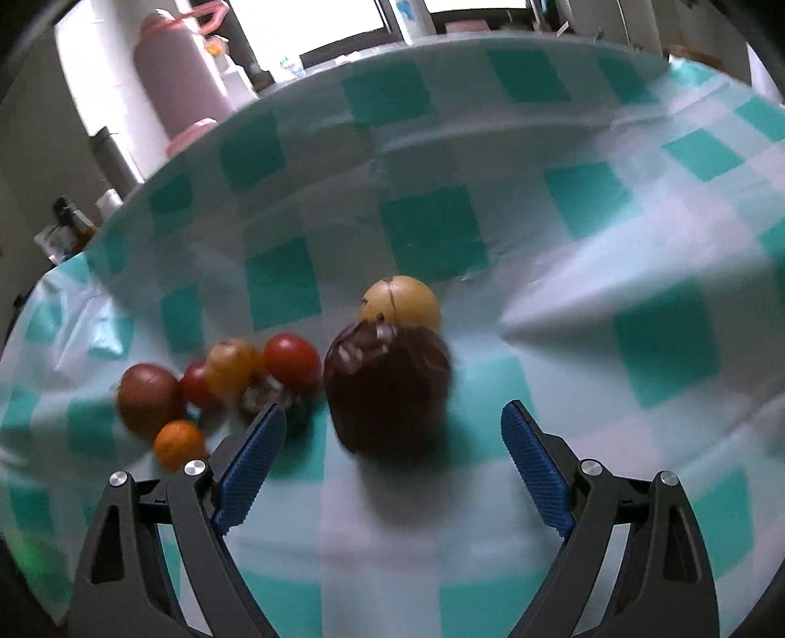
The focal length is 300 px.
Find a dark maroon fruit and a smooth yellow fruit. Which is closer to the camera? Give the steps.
Dark maroon fruit: at (388, 388), depth: about 10.7 cm
Smooth yellow fruit: at (400, 304), depth: about 14.7 cm
Comparison: 10.7 < 14.7
Answer: dark maroon fruit
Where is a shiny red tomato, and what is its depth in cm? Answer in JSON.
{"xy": [292, 360], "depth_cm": 17.1}
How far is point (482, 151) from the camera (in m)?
0.169
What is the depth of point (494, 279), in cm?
17.5
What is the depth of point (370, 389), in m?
0.107
